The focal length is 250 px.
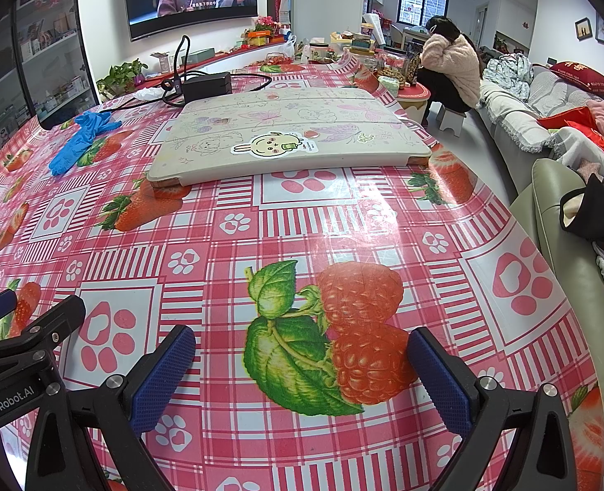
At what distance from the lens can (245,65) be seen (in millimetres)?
2224

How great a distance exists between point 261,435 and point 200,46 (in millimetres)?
2895

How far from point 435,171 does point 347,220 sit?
0.108 metres

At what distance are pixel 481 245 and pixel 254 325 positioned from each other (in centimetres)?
15.0

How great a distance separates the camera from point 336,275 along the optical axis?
13.3 centimetres

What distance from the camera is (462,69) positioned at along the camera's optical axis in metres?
1.047

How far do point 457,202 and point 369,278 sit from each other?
10.5cm

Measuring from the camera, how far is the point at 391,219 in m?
0.160

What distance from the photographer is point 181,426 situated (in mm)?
82

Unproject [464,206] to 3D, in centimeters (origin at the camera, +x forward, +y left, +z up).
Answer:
(16.4, -12.3, 3.1)

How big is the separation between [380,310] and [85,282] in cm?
18.3

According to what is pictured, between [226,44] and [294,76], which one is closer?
[294,76]

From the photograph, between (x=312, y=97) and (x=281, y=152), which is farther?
(x=312, y=97)

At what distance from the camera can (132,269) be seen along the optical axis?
0.131 metres

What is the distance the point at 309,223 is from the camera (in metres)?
0.156

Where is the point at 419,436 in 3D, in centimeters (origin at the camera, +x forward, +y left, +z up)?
(8.0, -5.2, -8.3)

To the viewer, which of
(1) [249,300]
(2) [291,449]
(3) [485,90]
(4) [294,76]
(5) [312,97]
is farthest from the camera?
(3) [485,90]

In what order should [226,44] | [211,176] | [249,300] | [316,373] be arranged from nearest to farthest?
1. [316,373]
2. [249,300]
3. [211,176]
4. [226,44]

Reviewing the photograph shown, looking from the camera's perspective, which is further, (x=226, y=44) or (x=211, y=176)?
(x=226, y=44)

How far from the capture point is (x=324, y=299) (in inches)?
4.89

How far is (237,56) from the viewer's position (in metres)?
2.055

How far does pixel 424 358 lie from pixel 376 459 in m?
0.049

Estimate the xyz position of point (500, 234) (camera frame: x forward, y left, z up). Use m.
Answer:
(0.132, -0.131, 0.009)
